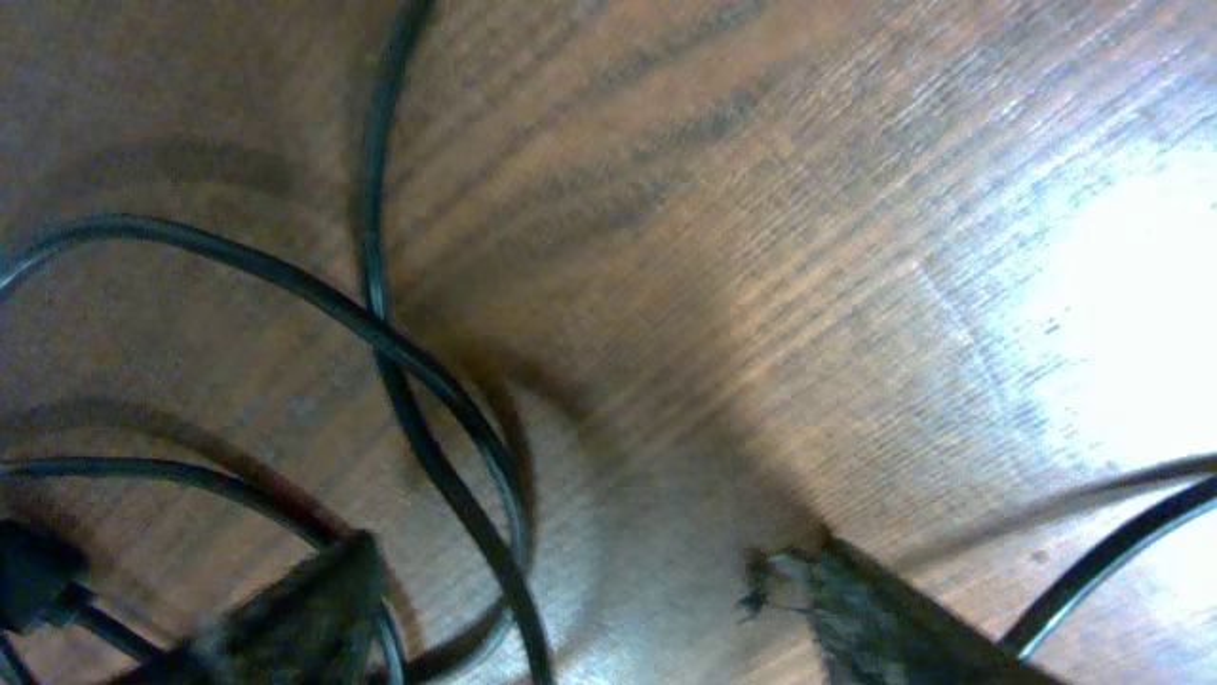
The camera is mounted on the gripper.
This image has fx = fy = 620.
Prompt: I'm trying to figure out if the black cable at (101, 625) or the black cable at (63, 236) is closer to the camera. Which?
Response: The black cable at (63, 236).

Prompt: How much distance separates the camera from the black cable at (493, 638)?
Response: Roughly 0.112 m.

